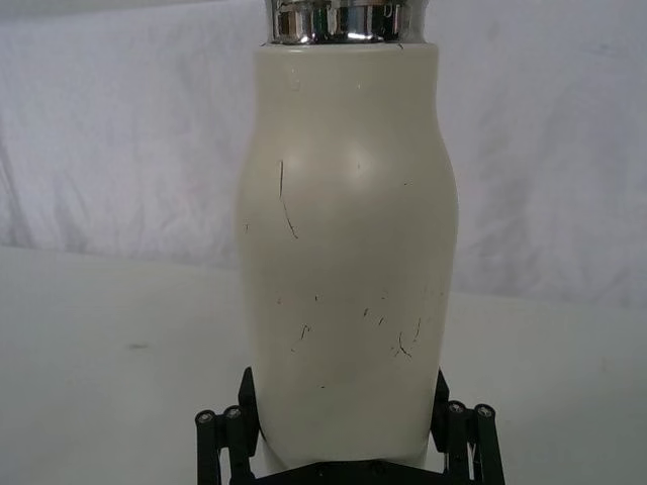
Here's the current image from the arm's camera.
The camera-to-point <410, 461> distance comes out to 142 millimetres.
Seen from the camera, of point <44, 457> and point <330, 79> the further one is point <44, 457>.
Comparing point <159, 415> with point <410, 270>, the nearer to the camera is point <410, 270>.
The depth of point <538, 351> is 352 millimetres.
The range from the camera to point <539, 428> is 275 millimetres.
